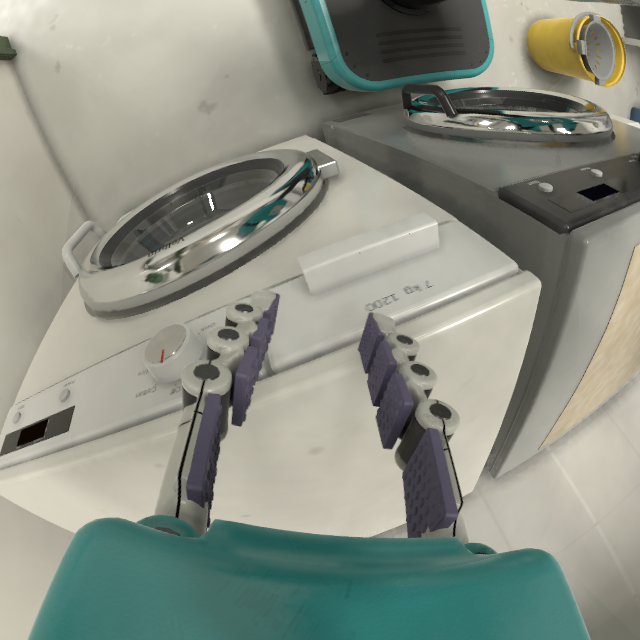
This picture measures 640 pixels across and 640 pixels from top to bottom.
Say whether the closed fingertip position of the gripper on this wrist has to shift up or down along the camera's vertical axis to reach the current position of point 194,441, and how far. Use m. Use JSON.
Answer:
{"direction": "down", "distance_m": 0.018}

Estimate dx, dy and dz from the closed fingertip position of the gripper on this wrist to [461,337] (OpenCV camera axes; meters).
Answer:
(0.101, 0.003, 0.072)

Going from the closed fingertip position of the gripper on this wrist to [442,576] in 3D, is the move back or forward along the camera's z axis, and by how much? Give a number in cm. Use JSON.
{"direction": "back", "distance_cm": 11.4}

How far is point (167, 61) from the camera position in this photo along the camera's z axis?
24.30 inches

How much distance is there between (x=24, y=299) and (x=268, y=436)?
62.8 cm

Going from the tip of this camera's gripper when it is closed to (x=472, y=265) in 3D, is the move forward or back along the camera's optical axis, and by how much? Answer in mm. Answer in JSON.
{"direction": "forward", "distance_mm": 94}

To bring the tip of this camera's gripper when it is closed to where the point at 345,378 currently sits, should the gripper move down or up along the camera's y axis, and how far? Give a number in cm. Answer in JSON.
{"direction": "down", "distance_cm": 2.9}

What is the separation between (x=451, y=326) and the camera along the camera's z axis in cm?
21.2

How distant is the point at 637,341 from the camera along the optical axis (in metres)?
0.407

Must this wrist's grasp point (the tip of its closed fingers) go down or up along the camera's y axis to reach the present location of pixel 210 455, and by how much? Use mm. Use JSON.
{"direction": "down", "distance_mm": 21}

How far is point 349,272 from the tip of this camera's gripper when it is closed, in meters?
0.126

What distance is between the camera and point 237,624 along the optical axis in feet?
0.083

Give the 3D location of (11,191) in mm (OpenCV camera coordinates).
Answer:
(-701, -292, 472)

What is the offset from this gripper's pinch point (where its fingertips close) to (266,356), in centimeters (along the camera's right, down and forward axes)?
(-4.1, 1.9, 10.0)

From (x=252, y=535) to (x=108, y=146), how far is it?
103.0cm

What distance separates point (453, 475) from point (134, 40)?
1.050 m

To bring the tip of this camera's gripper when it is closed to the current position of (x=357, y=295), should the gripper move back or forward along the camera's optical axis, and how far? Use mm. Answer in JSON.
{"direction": "forward", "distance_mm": 105}

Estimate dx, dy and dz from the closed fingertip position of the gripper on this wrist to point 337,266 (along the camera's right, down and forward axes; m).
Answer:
(0.014, -0.051, 0.108)

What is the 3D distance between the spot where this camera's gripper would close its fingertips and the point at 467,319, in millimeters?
120

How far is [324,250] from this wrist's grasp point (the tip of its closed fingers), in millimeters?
134
